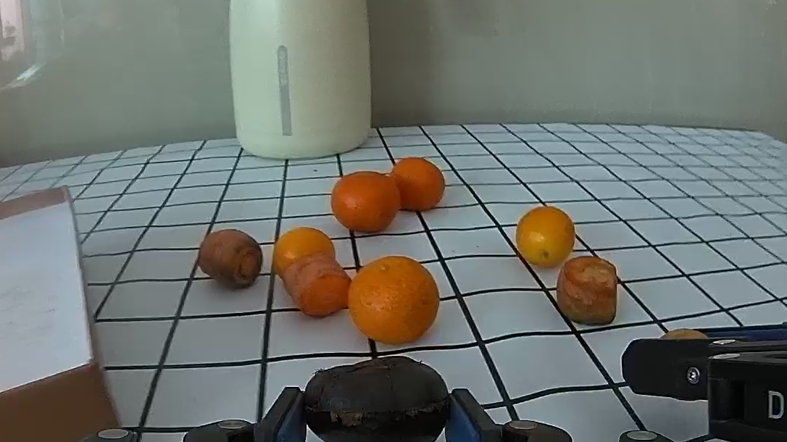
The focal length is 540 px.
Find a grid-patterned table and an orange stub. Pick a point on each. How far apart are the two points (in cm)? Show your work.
Grid-patterned table: at (704, 206), depth ≈ 37.6 cm
Orange stub: at (318, 282), depth ≈ 24.3 cm
Difference across the image ≈ 29.4 cm
Depth difference = 37.6 − 24.3 = 13.3 cm
Total distance = √(difference across the image² + depth difference²) = √(29.4² + 13.3²) = 32.3 cm
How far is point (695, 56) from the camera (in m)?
0.602
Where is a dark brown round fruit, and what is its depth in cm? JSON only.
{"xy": [375, 412], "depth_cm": 13.1}
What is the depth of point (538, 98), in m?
0.613
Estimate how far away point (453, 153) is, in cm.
48.6
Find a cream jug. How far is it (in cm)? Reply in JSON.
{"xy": [300, 23], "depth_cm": 42.4}
